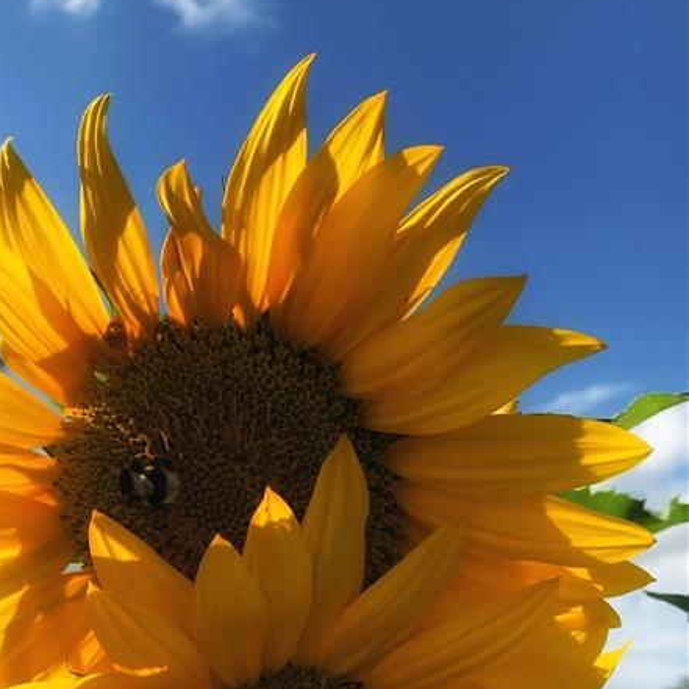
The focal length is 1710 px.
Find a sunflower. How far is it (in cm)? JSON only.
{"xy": [228, 389], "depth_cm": 50.6}
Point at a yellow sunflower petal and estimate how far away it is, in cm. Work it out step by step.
Location: (517, 455)
Endpoints: (389, 461), (649, 449)
Apparent span = √((649 - 389)² + (461 - 449)²) = 260 px
Physical span ≈ 7.2 cm
Depth = focal length × physical span / apparent span = 1710 × 7.2 / 260 = 47.4 cm
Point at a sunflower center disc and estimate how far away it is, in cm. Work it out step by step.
Location: (213, 441)
Endpoints: (60, 444), (388, 438)
Apparent span = √((388 - 60)² + (444 - 438)²) = 328 px
Physical span ≈ 9.8 cm
Depth = focal length × physical span / apparent span = 1710 × 9.8 / 328 = 51.1 cm
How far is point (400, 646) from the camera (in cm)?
48.1
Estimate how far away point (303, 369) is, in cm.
51.3
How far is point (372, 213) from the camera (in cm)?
46.9
